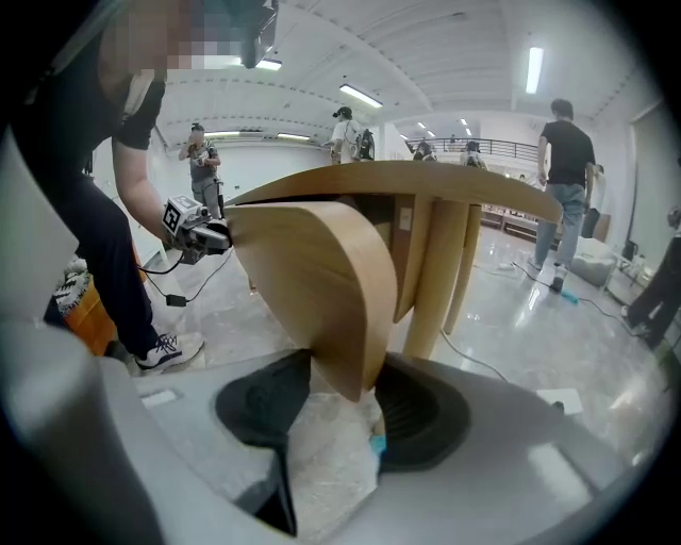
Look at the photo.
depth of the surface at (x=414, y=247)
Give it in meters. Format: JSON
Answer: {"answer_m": 0.116}
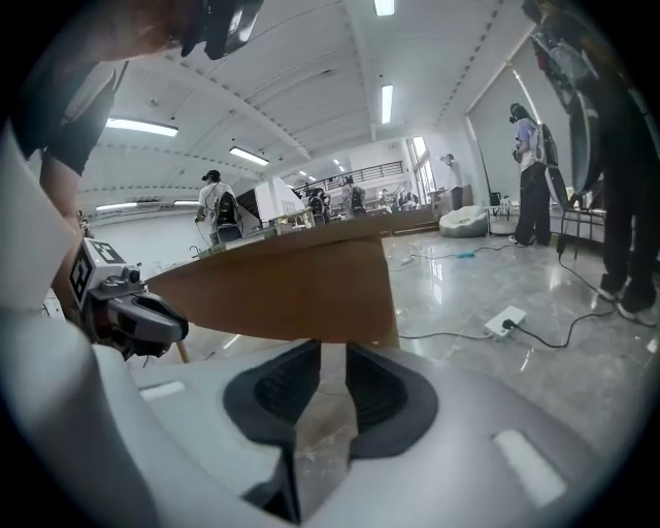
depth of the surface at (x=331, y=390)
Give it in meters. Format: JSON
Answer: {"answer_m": 0.402}
